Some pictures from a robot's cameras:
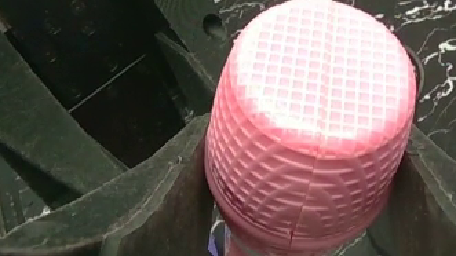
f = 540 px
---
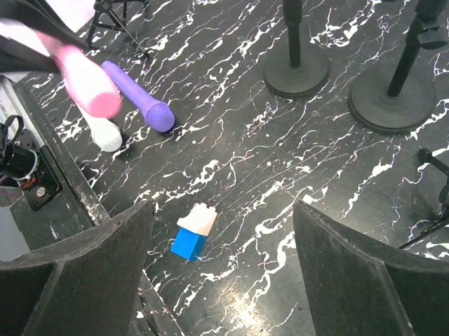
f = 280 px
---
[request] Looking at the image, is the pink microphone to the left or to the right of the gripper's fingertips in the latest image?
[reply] left
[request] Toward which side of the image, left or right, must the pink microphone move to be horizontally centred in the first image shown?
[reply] left
